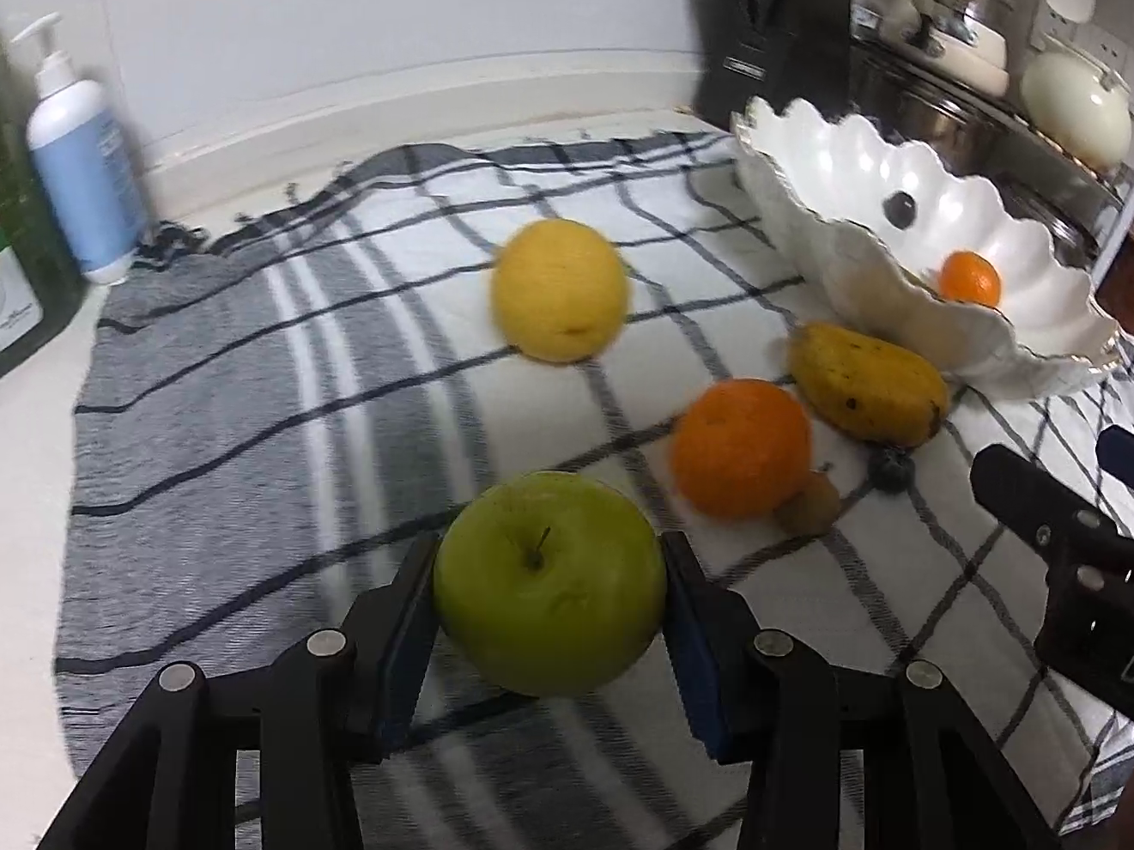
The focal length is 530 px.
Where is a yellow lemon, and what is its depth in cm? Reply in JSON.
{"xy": [560, 290], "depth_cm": 18.3}
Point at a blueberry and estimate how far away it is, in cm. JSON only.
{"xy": [892, 468], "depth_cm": 17.4}
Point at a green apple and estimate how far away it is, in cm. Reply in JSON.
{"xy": [547, 582], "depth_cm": 8.9}
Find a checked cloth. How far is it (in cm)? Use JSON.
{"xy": [212, 385], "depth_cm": 19.9}
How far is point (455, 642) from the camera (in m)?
0.095
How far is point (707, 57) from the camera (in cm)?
45.8
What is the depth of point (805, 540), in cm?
16.6
